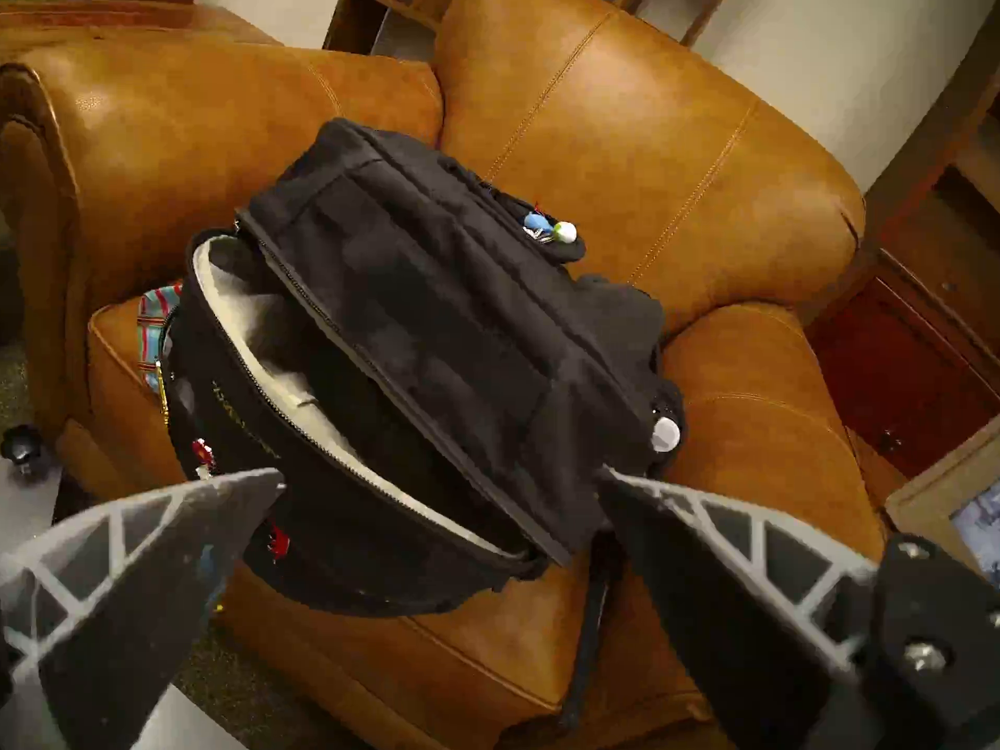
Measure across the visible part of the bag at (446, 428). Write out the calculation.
Physical size: about 24.7 cm
Edge pixels: (228, 231), (580, 550)
Apparent size = sqrt((580 - 228)^2 + (550 - 231)^2) = 475 px
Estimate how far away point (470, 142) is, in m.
0.833
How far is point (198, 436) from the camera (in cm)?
26.4
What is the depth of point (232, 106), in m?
0.508
